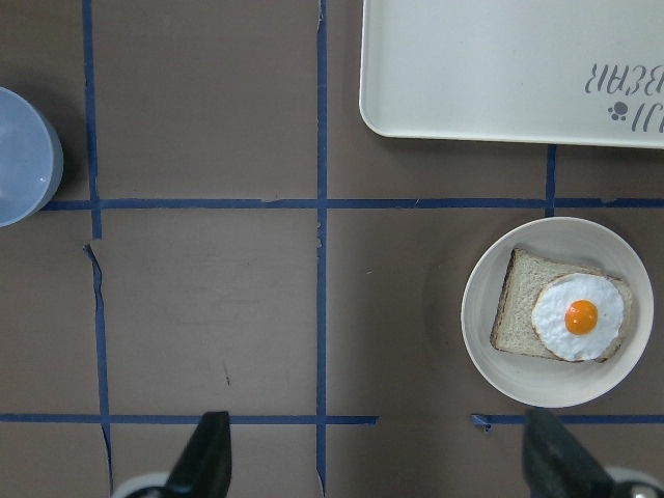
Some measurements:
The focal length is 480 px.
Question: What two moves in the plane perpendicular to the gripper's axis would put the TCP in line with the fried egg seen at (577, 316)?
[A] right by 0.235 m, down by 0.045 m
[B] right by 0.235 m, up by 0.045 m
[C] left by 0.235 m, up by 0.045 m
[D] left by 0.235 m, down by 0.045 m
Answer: [A] right by 0.235 m, down by 0.045 m

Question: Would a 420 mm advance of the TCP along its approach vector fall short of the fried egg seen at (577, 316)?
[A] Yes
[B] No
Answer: [B] No

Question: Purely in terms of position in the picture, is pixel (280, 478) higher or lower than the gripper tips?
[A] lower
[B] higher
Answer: [A] lower

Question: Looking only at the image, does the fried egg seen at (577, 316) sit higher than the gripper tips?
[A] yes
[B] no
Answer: [A] yes

